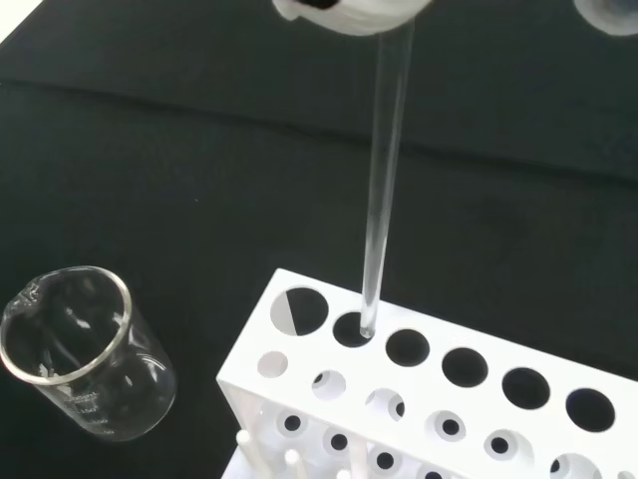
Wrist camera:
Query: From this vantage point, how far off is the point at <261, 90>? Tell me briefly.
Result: The camera is separated from the point at <261, 90> by 22.4 in.
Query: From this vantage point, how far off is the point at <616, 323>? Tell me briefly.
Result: The camera is separated from the point at <616, 323> by 15.9 in.
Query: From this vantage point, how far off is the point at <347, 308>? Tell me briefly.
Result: The camera is separated from the point at <347, 308> by 12.7 in.
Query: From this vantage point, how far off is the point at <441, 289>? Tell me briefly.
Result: The camera is separated from the point at <441, 289> by 16.8 in.
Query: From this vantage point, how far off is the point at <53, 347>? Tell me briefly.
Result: The camera is separated from the point at <53, 347> by 14.1 in.
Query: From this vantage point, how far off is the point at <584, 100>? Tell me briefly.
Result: The camera is separated from the point at <584, 100> by 20.7 in.
